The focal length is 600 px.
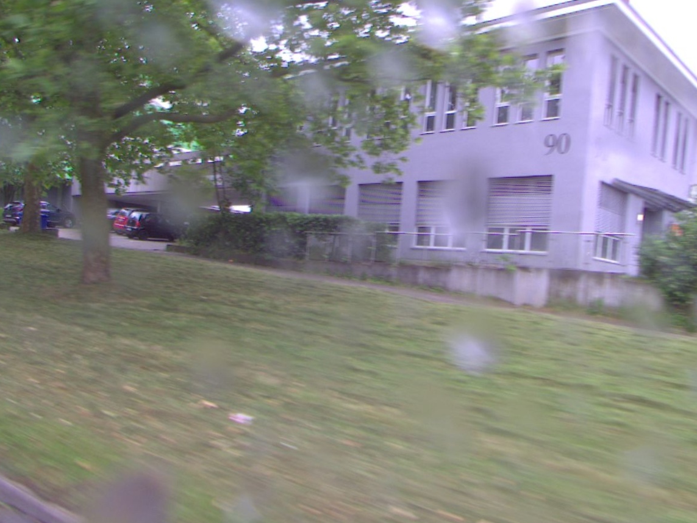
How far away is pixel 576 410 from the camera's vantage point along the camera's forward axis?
5.20m

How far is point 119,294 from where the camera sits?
10.9 m

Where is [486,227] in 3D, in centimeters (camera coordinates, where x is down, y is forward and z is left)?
(-106, 1905, -444)

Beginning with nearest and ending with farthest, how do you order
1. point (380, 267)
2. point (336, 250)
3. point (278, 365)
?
point (278, 365) → point (380, 267) → point (336, 250)

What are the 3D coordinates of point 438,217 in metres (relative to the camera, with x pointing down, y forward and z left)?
(-1.44, 20.52, -3.11)

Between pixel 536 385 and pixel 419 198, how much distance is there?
15.6m

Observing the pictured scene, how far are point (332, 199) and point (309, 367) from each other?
721 inches

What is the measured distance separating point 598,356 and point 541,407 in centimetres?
260

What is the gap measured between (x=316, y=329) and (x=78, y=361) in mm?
3214

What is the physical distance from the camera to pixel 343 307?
35.7 ft

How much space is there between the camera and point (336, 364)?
667 cm

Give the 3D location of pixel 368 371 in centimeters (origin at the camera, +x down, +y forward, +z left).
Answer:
(112, 637, -22)

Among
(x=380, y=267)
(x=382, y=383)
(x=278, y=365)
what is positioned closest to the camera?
(x=382, y=383)

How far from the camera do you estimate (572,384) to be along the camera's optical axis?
5.96 metres

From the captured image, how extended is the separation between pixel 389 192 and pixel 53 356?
16.8m

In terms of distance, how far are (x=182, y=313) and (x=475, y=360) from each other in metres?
4.97

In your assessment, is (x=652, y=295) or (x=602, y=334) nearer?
(x=602, y=334)

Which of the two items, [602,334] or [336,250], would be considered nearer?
[602,334]

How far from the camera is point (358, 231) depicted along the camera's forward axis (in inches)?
790

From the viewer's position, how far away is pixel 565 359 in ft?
22.8

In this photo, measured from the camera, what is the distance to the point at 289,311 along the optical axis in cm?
1038

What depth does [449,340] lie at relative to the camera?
8.26 metres

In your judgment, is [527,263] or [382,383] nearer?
[382,383]
